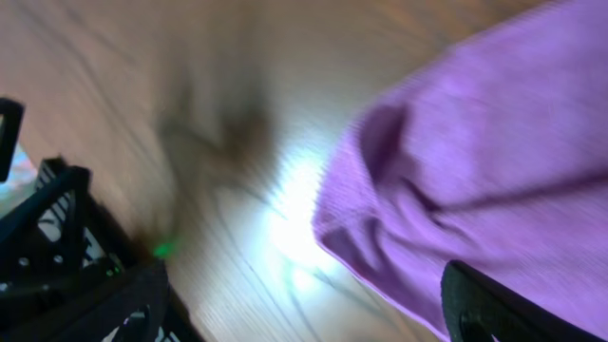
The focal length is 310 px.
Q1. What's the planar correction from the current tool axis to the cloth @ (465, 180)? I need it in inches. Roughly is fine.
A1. 4 to the right, 1 down

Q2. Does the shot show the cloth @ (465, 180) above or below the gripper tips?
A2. above

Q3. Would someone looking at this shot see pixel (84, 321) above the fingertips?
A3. no

